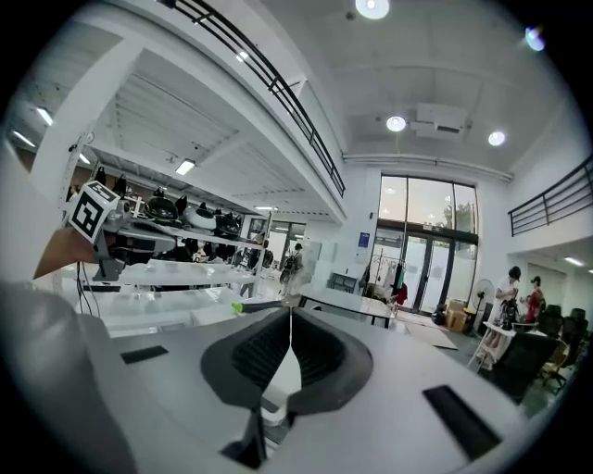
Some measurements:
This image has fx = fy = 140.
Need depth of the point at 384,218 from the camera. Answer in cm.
401.9
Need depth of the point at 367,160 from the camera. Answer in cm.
403.7
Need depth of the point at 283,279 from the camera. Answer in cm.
409.9
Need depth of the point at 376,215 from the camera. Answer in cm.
398.3
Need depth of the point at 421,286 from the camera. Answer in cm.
320.8
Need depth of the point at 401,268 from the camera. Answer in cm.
323.2
